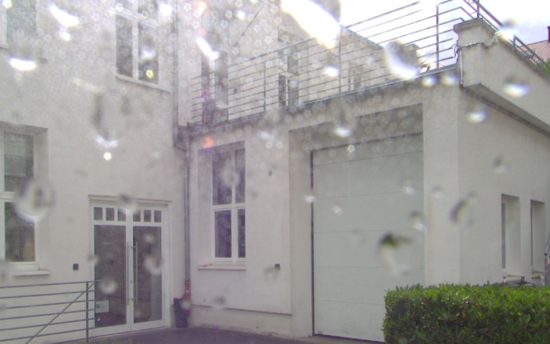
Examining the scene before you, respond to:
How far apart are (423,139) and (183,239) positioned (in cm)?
520

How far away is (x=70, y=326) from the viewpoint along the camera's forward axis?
8894mm

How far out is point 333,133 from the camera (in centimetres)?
1002

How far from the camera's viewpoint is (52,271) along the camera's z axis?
8.75 meters

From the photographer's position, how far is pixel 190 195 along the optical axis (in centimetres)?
1133

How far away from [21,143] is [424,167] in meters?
6.96

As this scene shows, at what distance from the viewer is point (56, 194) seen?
902 cm

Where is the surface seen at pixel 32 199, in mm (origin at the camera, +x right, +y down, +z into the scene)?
(-4305, 447, 9042)

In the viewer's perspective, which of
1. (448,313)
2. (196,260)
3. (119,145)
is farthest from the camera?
(196,260)

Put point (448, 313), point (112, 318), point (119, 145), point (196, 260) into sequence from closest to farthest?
1. point (448, 313)
2. point (119, 145)
3. point (196, 260)
4. point (112, 318)

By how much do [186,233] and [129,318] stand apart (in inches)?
82.3

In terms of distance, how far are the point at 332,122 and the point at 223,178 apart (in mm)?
3507

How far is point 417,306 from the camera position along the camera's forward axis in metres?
6.01

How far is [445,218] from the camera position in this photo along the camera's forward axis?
7981mm

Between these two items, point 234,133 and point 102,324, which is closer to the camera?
point 102,324

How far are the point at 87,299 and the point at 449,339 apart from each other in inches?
250

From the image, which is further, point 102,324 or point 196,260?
point 196,260

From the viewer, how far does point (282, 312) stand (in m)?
9.56

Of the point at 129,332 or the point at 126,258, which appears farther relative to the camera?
the point at 126,258

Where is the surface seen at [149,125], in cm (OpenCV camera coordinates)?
(-258, -93, 1090)

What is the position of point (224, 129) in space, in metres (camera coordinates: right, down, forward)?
(-1.02, -0.81, 10.72)

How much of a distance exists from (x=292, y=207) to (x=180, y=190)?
287 centimetres

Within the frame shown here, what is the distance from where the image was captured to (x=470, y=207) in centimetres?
817
